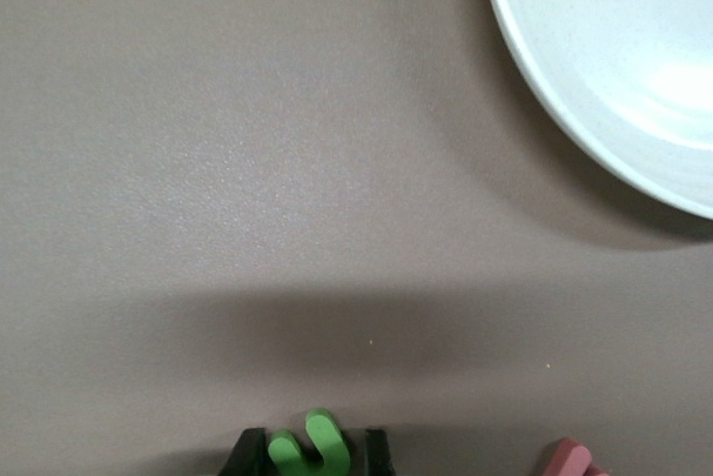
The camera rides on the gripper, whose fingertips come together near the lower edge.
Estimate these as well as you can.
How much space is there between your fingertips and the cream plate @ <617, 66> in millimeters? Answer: 171 mm
